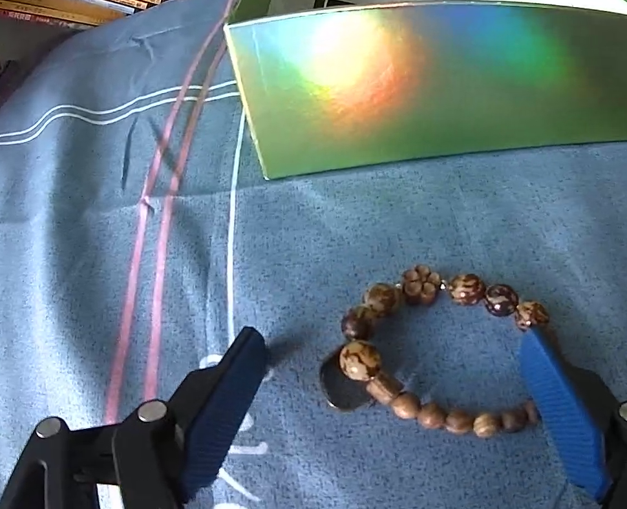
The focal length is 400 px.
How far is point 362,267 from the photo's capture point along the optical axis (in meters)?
0.14

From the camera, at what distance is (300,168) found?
16.5 cm

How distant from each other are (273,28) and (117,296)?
0.384 ft

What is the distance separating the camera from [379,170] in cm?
16.5

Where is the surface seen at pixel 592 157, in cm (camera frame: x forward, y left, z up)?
(15.1, -13.1, 4.6)

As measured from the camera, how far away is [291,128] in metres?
0.15

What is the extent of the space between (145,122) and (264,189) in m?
0.11

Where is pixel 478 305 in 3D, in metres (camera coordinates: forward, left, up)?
(0.123, -0.054, -0.018)

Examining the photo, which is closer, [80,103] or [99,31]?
[80,103]

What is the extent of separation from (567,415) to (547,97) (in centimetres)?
12.7

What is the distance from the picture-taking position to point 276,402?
4.61 inches

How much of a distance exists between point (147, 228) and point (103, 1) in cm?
35.6

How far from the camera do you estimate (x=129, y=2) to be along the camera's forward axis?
341 millimetres

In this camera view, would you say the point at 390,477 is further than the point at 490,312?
No

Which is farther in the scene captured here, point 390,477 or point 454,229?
point 454,229

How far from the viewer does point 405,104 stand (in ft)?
0.46

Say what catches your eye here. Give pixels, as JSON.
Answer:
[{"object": "wooden bracelet", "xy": [443, 354]}]

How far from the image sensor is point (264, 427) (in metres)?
0.11
